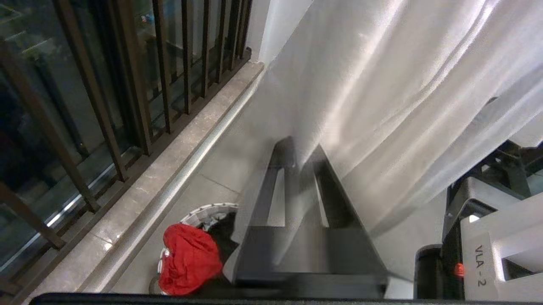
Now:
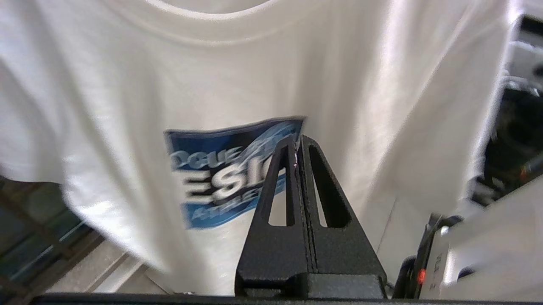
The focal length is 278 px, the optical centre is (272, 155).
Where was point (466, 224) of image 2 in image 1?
[504, 213]
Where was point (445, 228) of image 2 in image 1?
[475, 218]
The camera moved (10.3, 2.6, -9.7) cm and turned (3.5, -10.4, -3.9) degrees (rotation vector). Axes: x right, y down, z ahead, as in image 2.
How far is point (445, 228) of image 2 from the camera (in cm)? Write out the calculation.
Same point in image 1: (475, 218)
Lens distortion: small
Without the rotation = (475, 218) rotated by (-3.5, 10.4, 3.9) degrees = (564, 267)
Shift in x = 564 - 445 = 119 px
Pixels from centre = 564 - 272 = 292 px
Depth = (focal length · move right - pixels from centre · move ahead) / shift = (278 · 10.3 - 292 · (-9.7)) / 119 = (2863.4 - (-2832.4)) / 119 = 5695.8 / 119 = 47.9 cm
